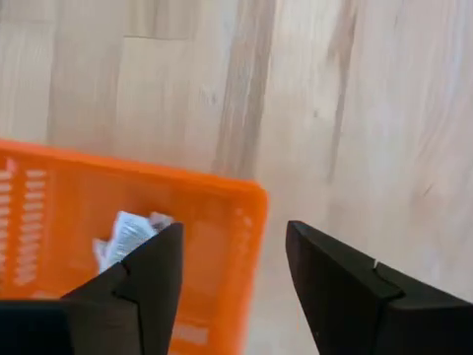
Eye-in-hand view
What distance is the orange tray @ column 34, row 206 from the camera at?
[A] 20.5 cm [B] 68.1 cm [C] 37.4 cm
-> A
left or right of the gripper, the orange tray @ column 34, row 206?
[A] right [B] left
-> B
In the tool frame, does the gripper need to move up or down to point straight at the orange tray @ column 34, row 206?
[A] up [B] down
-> B
